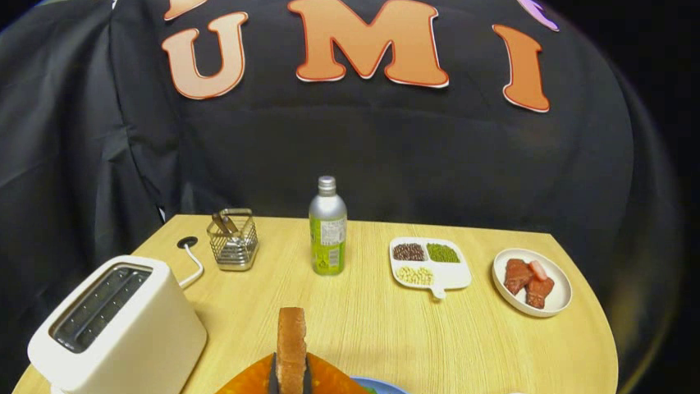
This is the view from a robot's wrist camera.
By what amount is the green-labelled bottle at pixel 327,226 deeper than the cream toaster at pixel 120,338?
1. 18.6 cm
2. 73.3 cm
3. 29.4 cm
4. 46.4 cm
3.
From the camera, how far is the wooden table at pixel 415,334?
1. 35.2 cm
2. 17.6 cm
3. 8.8 cm
4. 4.4 cm
1.
Is pixel 373,130 less than 34 cm away from where the picture was taken?
1. Yes
2. No
2.
Looking at this photo, would you say pixel 185,329 is nearer to the camera than pixel 112,235?
1. Yes
2. No
1.
Give me the direct distance from the wooden table at pixel 415,334 to the green-labelled bottle at pixel 327,226.
1. 49.3 cm
2. 24.3 cm
3. 100.0 cm
2.
Looking at this photo, is pixel 249,313 farther from the camera than pixel 245,142?
1. Yes
2. No
2.
